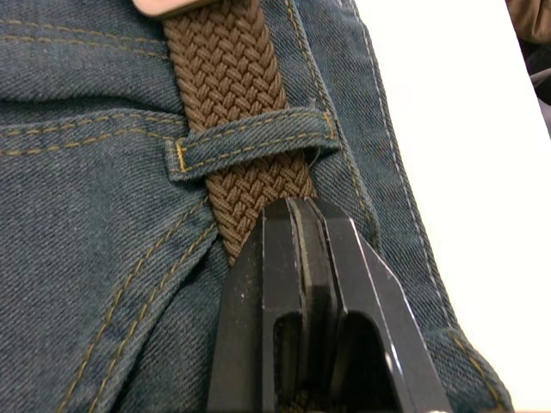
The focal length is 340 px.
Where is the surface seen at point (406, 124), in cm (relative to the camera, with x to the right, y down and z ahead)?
(5.3, -3.3, 13.4)

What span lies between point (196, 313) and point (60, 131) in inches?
2.22

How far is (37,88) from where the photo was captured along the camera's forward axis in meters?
0.081

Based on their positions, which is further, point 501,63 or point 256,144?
point 501,63

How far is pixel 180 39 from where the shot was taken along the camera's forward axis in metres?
0.099

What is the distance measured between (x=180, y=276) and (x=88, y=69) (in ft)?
0.199

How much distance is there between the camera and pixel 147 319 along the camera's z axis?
71 millimetres

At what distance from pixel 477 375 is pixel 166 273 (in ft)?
0.238

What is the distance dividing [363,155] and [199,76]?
0.056m

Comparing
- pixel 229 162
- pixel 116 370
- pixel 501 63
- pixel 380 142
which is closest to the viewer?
pixel 116 370

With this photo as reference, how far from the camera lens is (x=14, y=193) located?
76 mm

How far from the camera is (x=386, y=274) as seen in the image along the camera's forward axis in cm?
6.2

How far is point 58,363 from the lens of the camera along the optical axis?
0.067 m

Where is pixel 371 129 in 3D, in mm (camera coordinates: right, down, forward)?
(33, -26, 114)

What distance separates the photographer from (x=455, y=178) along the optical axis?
0.133 m

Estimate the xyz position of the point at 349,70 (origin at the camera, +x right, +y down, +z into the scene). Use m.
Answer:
(0.027, -0.048, 0.119)

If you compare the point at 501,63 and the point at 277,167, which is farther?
the point at 501,63

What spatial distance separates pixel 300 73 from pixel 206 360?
0.085m

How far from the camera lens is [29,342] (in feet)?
0.222

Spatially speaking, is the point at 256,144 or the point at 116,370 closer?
the point at 116,370

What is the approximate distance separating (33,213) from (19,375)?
0.110 ft

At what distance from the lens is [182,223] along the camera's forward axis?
3.42 inches

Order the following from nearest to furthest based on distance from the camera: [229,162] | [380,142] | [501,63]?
[229,162] < [380,142] < [501,63]
